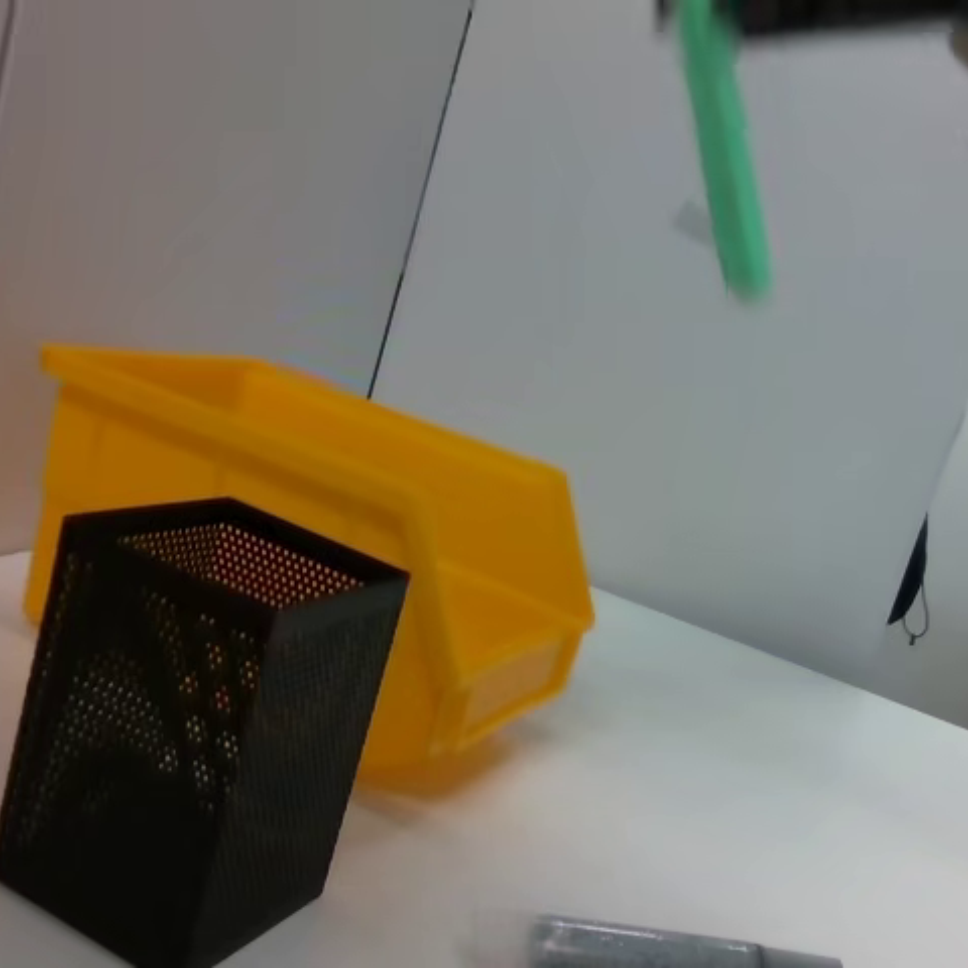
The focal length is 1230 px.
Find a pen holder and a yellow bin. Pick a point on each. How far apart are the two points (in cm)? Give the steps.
Pen holder: pixel (194, 727), depth ≈ 32.3 cm
Yellow bin: pixel (472, 525), depth ≈ 57.2 cm
Difference across the image ≈ 7.8 cm
Depth difference = 57.2 - 32.3 = 24.9 cm
Straight-line distance = √(difference across the image² + depth difference²) = √(7.8² + 24.9²) = 26.1 cm
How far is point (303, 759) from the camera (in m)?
0.350
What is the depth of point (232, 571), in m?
0.399
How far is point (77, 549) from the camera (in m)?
0.329
